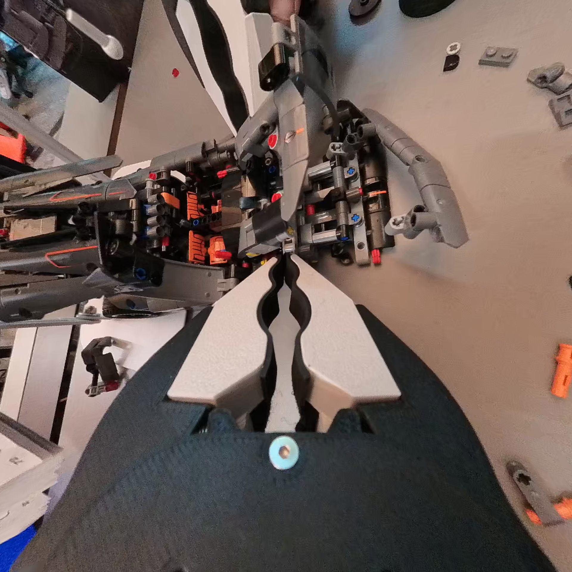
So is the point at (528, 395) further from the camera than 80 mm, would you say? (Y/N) Y
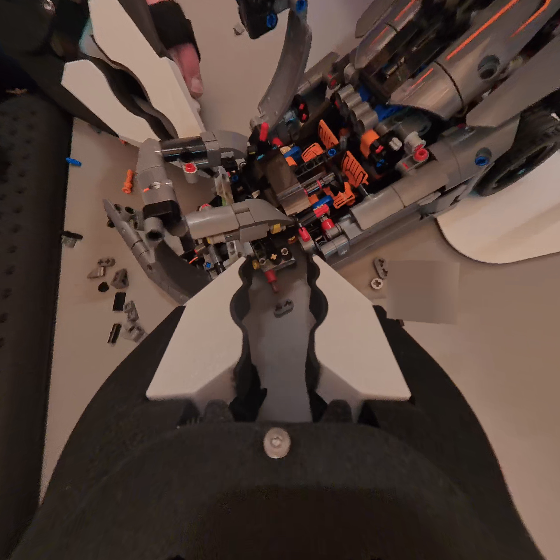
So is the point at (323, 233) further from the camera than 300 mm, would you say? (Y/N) N
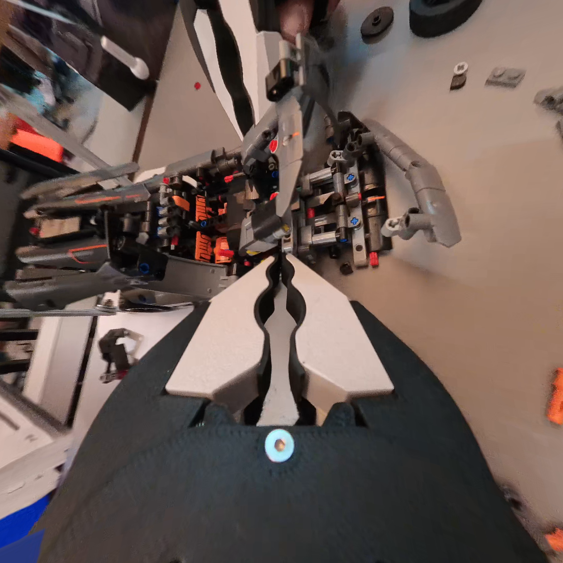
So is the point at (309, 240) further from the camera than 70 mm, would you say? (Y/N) Y
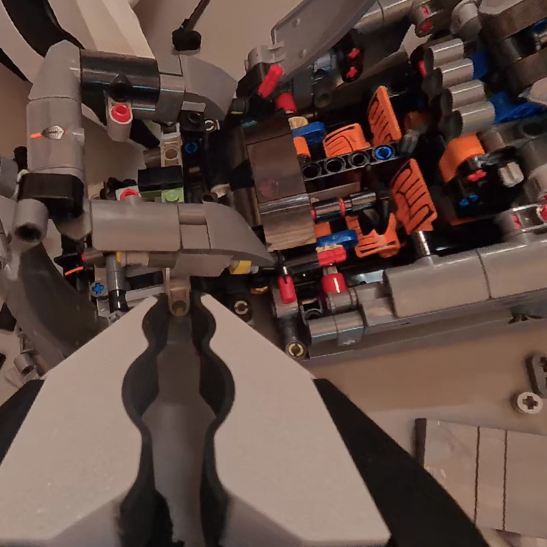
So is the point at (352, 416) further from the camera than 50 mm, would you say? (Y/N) Y
